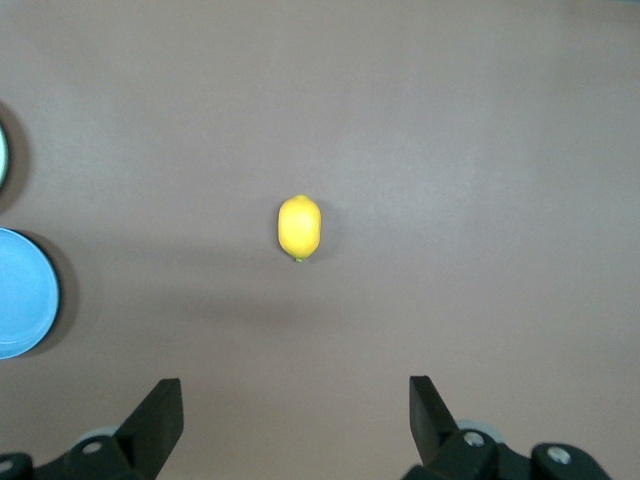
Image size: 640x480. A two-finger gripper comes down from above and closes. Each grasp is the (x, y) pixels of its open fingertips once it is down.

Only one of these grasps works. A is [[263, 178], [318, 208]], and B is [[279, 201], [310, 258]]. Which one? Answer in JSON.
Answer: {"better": "B", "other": "finger_hits_object"}

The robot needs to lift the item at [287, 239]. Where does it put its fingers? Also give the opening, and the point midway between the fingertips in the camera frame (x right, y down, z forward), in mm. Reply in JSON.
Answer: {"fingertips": [[273, 227], [327, 228]], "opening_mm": 75, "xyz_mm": [-30, -19, 540]}

